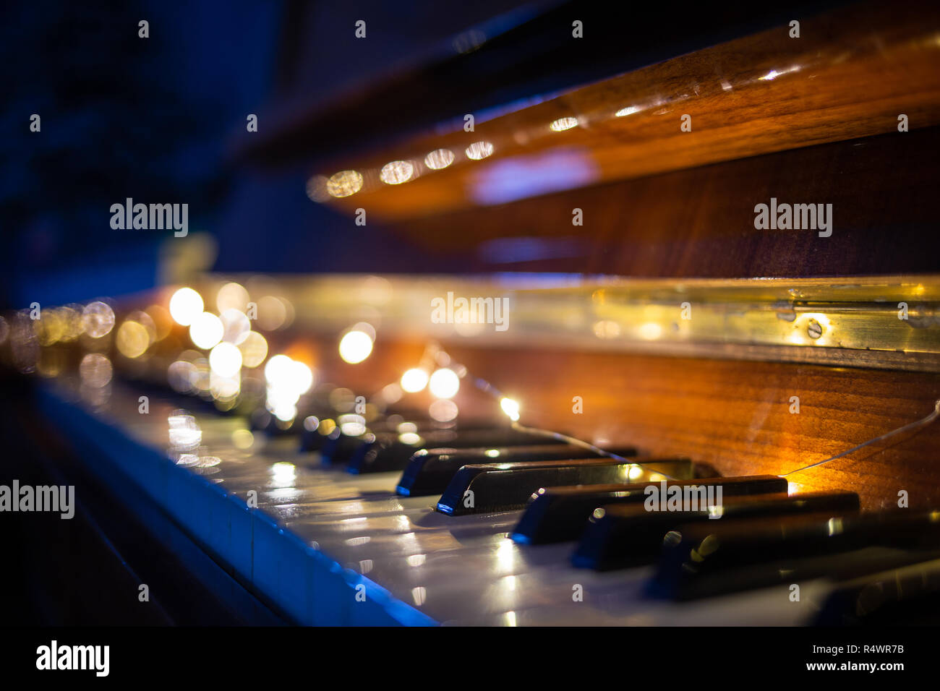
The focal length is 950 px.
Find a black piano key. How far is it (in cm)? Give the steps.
Pixel: (651, 528)
Edges: (574, 551), (856, 494)
Span in pixels = √((856 − 574)² + (551 − 494)²) = 288 px
Real span ≈ 7.5 cm
Distance from the camera = focal length × real span ÷ span in pixels = 950 × 7.5 ÷ 288 = 24.7 cm
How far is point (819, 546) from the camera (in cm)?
24.1
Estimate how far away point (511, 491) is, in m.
0.306
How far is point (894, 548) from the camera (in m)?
0.249
